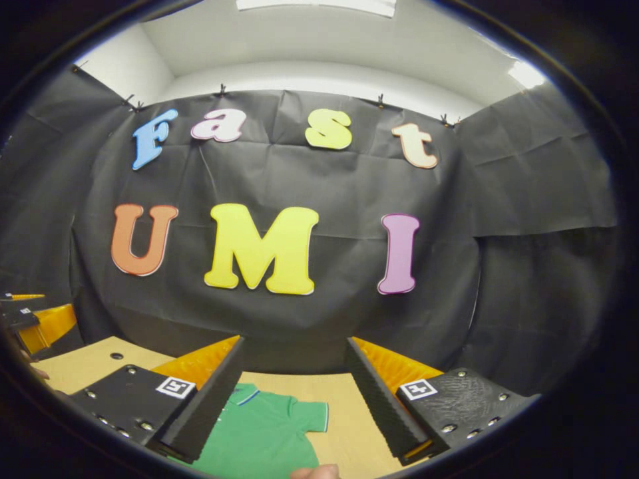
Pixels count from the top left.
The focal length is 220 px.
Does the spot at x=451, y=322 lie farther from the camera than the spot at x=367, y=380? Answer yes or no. Yes
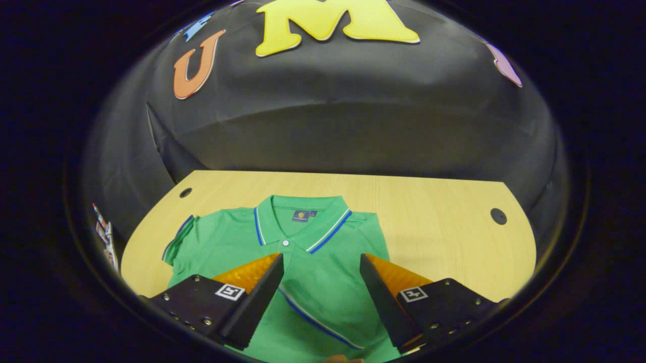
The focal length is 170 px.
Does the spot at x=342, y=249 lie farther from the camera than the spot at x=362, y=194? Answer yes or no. No
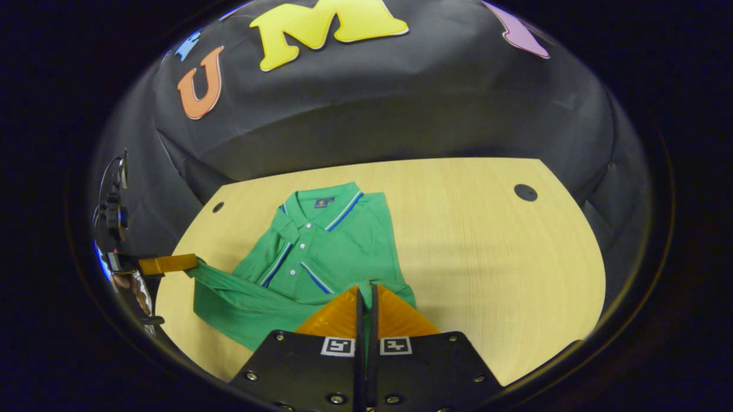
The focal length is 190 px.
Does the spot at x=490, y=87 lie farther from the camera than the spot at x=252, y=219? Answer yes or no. No
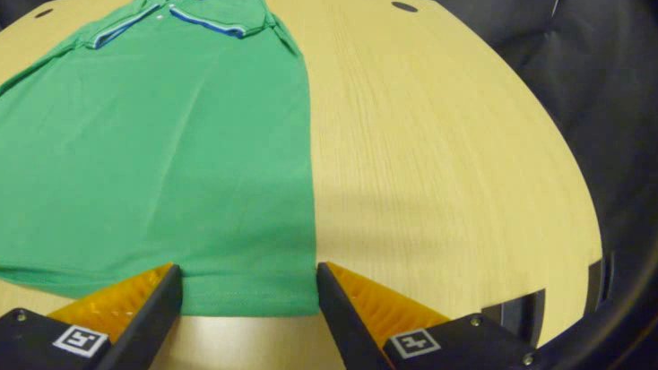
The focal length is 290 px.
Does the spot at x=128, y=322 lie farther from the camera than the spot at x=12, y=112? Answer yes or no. No
